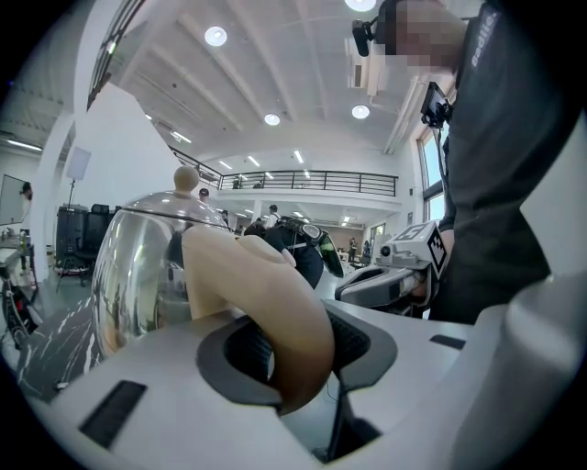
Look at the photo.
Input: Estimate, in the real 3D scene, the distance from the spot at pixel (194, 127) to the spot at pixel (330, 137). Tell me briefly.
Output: Somewhere around 6.41 meters.
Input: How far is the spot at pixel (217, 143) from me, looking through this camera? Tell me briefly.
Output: It's 5.77 meters away.
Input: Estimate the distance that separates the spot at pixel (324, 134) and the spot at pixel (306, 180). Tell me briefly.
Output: Somewhere around 2.08 meters.
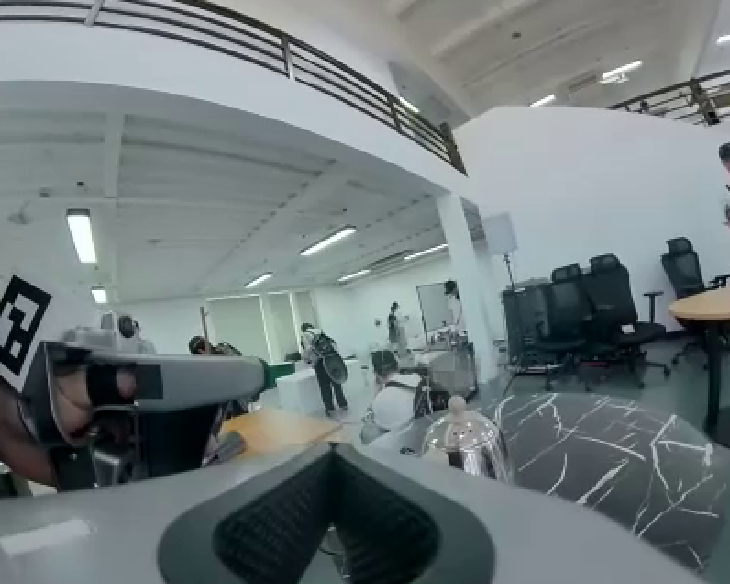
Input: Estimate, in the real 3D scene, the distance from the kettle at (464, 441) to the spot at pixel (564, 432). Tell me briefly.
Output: Somewhere around 0.44 meters.
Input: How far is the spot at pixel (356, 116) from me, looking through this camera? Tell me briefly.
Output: It's 2.36 meters away.
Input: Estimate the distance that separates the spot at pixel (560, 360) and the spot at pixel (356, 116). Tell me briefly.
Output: Somewhere around 3.18 meters.
